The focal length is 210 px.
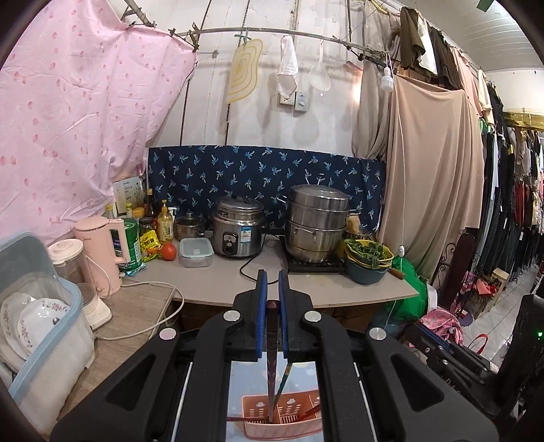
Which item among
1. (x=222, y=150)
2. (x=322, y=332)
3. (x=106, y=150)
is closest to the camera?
(x=322, y=332)

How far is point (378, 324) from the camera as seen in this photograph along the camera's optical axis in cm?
100.9

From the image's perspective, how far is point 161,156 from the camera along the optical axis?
3.480 ft

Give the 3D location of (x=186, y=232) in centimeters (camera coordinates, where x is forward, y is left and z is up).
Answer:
(104.1, 45.6, -6.4)

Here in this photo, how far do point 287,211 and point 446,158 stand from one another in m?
1.116

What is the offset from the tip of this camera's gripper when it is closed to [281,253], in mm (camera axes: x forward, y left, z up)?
(962, -44, -140)

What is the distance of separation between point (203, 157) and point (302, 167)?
0.562 meters

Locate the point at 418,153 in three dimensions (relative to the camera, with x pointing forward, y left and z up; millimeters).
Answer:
(1005, -887, 409)

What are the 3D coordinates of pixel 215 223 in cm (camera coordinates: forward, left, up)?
(94.4, 26.5, -1.4)

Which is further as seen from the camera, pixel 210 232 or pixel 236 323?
pixel 210 232

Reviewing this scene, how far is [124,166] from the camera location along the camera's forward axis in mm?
849

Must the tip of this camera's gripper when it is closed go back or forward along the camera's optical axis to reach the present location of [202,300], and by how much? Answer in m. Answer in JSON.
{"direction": "forward", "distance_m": 0.529}

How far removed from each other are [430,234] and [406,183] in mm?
428

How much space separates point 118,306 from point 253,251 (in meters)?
0.660

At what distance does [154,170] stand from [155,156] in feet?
0.270

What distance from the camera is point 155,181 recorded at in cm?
110.0

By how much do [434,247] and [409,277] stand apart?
1.212 ft

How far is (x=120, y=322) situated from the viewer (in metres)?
0.430

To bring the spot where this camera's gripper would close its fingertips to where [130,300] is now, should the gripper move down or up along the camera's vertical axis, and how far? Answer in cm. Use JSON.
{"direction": "down", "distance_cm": 22.7}

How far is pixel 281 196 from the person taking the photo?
1.196 m

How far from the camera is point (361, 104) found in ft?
3.669

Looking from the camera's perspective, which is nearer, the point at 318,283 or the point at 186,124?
the point at 318,283

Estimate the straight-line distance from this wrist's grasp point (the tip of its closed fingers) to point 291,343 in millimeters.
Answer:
64

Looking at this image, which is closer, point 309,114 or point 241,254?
point 241,254

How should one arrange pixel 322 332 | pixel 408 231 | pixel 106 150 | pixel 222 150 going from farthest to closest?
pixel 408 231 > pixel 222 150 > pixel 106 150 > pixel 322 332

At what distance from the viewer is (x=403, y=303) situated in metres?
0.900

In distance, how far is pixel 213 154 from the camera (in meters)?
1.084
